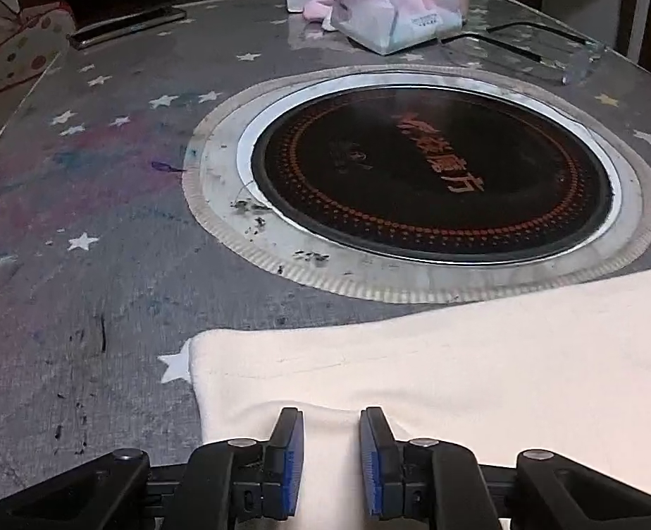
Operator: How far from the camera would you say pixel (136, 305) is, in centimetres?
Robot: 23.1 centimetres
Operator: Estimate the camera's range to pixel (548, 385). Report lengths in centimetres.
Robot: 17.5 centimetres
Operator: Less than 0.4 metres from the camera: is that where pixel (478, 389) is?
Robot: Yep
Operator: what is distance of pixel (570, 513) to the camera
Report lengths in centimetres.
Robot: 6.8 centimetres
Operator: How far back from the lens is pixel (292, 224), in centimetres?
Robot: 27.7 centimetres
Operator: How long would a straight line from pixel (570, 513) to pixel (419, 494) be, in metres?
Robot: 0.036 metres
